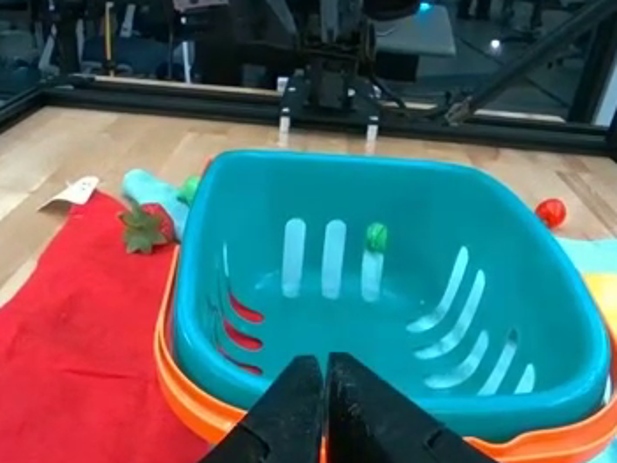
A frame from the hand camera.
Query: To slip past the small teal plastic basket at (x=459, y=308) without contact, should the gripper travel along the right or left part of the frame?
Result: left
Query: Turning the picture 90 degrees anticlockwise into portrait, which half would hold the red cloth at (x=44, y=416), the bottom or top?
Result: bottom
